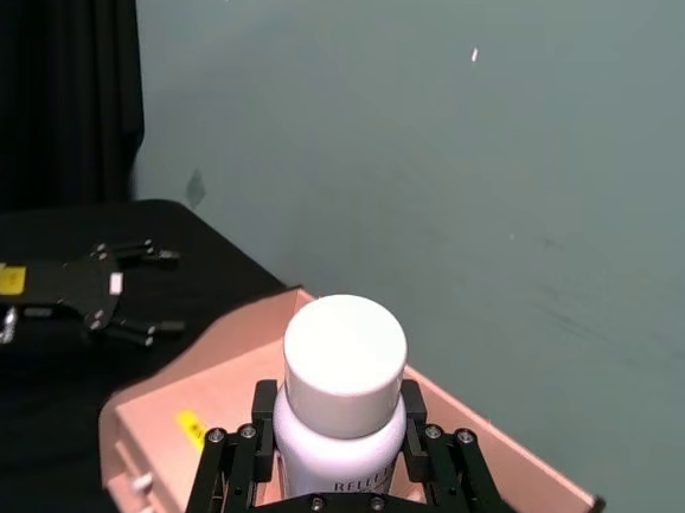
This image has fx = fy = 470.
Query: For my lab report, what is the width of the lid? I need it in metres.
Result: 0.031 metres
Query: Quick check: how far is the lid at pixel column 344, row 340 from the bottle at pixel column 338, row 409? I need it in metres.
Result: 0.018 metres
